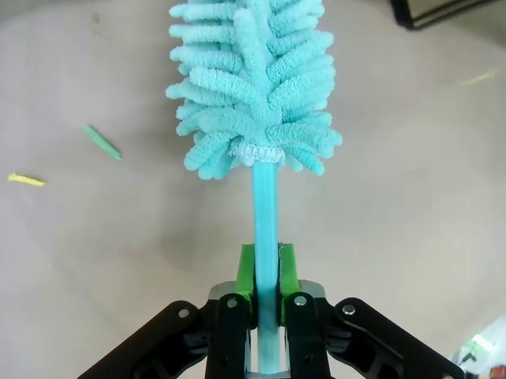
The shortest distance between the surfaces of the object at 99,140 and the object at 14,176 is 4.6 cm.
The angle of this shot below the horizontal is 73 degrees.
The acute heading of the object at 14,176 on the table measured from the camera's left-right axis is 11 degrees.
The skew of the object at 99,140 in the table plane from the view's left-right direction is 44 degrees.
